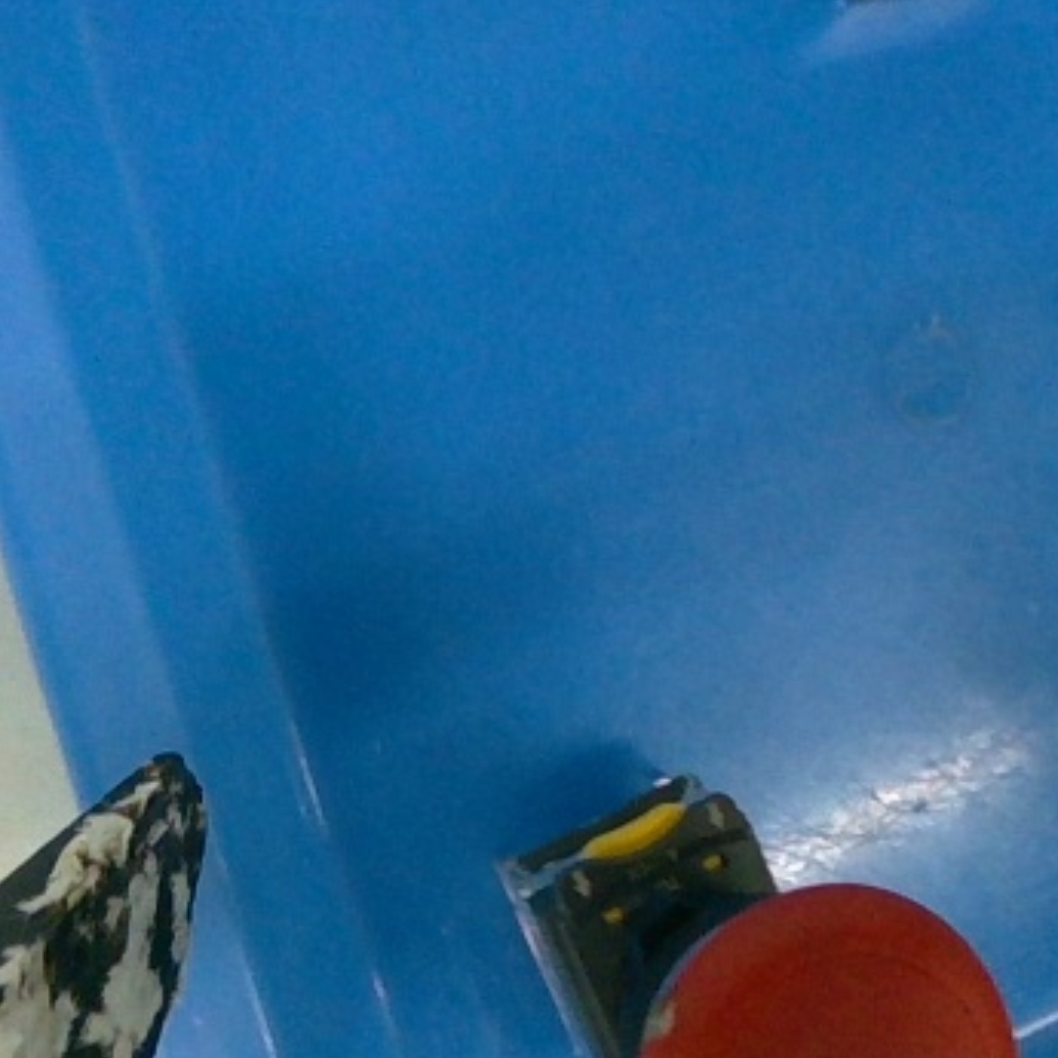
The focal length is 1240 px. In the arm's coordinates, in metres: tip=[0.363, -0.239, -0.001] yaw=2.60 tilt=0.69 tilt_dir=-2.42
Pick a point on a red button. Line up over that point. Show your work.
Red button: pixel (820, 1053)
Going straight down, the gripper lands at: (548, 737)
Offset right in the picture ≈ 0.012 m
Offset up in the picture ≈ -0.026 m
Picture right, in the arm's axes = (cos(yaw), sin(yaw)) = (cos(2.60), sin(2.60)) = (-0.857, 0.516)
Picture up, in the arm's axes = (-sin(yaw), cos(yaw)) = (-0.516, -0.857)
Move = offset right × picture right + offset up × picture up = 0.012 × (-0.857, 0.516) + (-0.026) × (-0.516, -0.857) = (0.003, 0.028) m
Target = tip + move = (0.363, -0.239) + (0.003, 0.028) = (0.366, -0.211) m
Distance to move = √(0.003² + 0.028²) = 0.028 m
Already lined up (within 0.02 m)? 0.028 ≥ 0.02, so no
